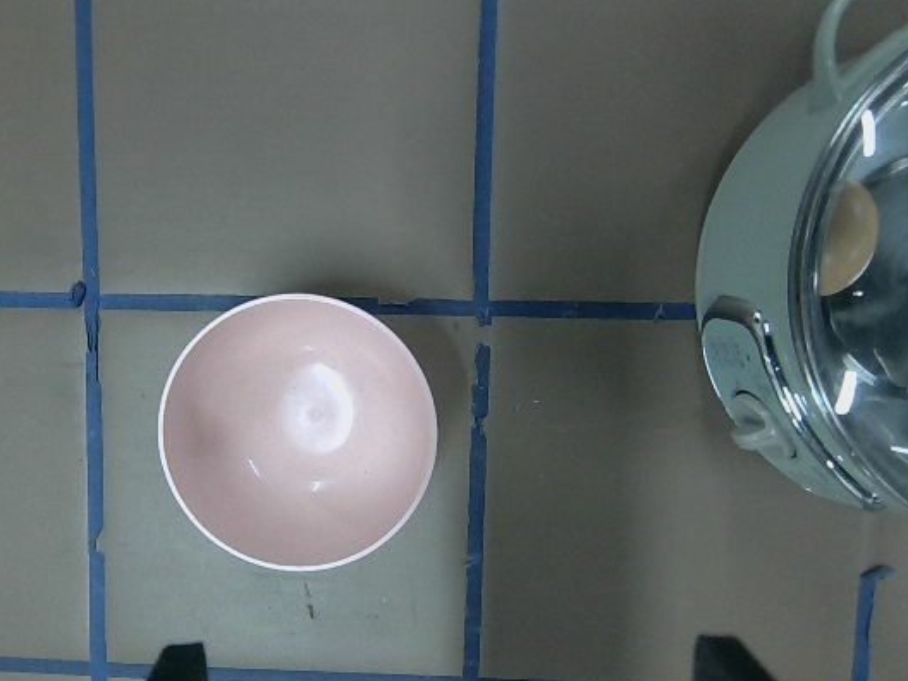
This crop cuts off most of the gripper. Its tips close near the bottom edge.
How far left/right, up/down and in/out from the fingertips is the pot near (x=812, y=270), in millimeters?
175 mm right, then 83 mm up, then 195 mm forward
